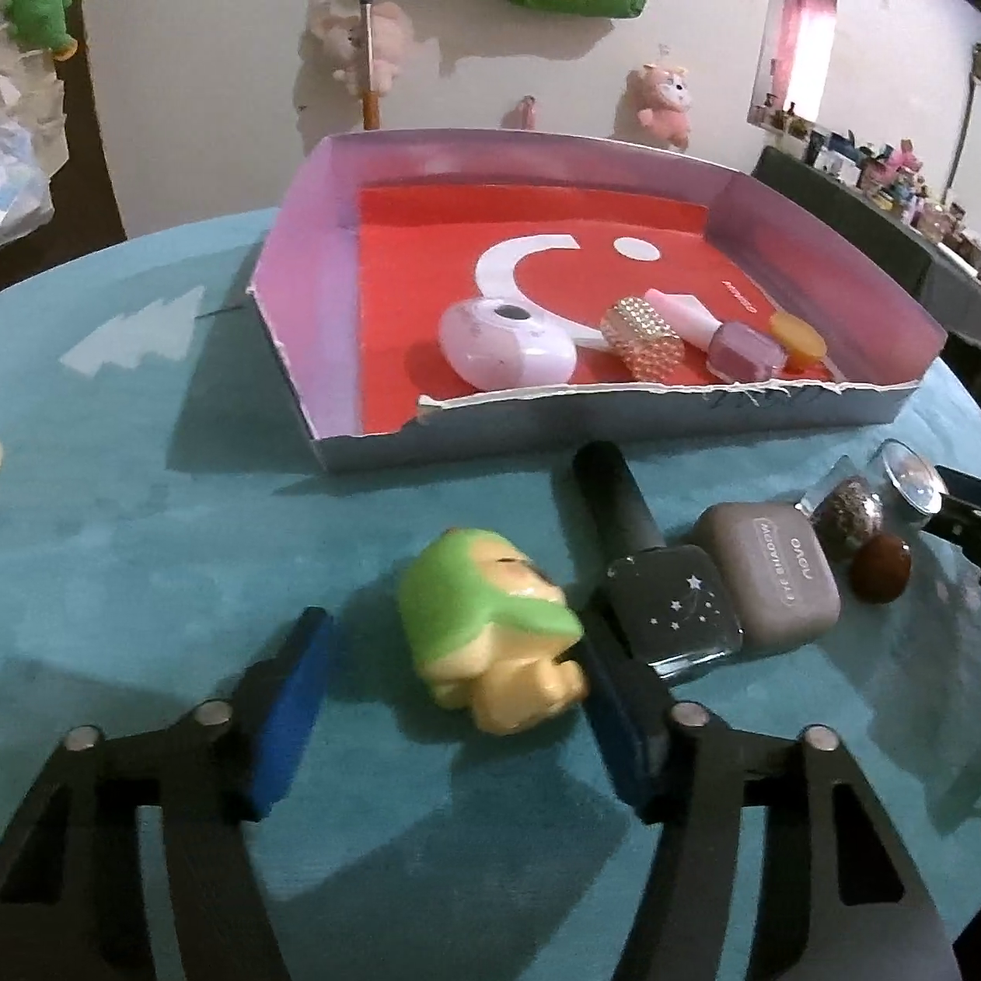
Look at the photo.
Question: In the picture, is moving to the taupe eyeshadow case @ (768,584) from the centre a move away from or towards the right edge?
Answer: towards

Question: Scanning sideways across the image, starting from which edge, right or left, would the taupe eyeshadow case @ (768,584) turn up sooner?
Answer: right

